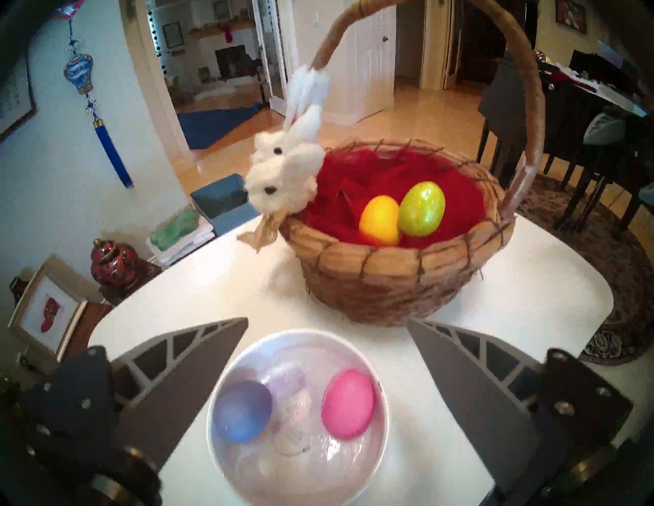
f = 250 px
Measured across, the pink egg at (348, 403) comes to 1.5 inches.
The picture puts the purple egg at (242, 412) at a depth of 6.5 inches.
The distance between the lens and the yellow egg at (380, 221) is 8.2 inches.
The distance between the camera and the pink egg at (348, 403) comes out to 6.7 inches.
